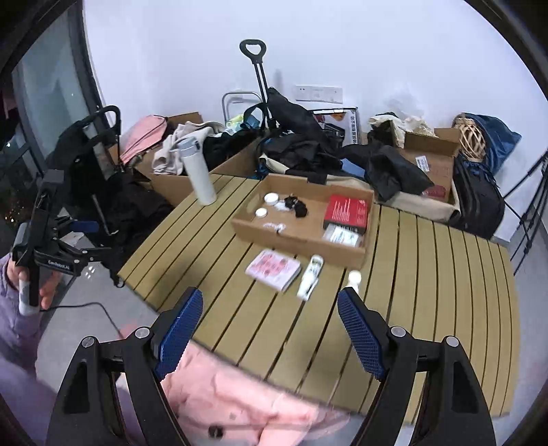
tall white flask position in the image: 199,172
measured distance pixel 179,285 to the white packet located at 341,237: 16 inches
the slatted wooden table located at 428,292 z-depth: 14 inches
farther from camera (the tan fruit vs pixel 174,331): not in frame
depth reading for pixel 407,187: 20 inches
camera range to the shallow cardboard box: 18 inches
